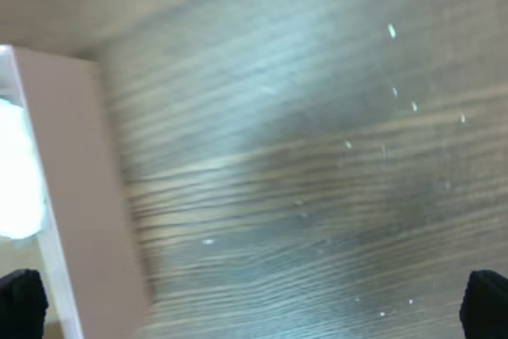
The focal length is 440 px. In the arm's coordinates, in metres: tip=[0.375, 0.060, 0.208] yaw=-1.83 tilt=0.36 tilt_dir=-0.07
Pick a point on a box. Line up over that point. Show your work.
Box: at (83, 252)
Spot straight below the gripper: (270, 163)
Error right in the picture ≈ -0.101 m
Error up in the picture ≈ -0.041 m
Picture right, in the arm's axes = (cos(yaw), sin(yaw)) = (cos(-1.83), sin(-1.83)) = (-0.256, -0.967)
Picture up, in the arm's axes = (-sin(yaw), cos(yaw)) = (0.967, -0.256)
Move = error right × picture right + error up × picture up = -0.101 × (-0.256, -0.967) + (-0.041) × (0.967, -0.256) = (-0.014, 0.108) m
Target = tip + move = (0.375, 0.060) + (-0.014, 0.108) = (0.361, 0.168) m
Distance to move = √((-0.014)² + 0.108²) = 0.109 m
Lined up to begin with (within 0.02 m)? 0.109 ≥ 0.02, so no
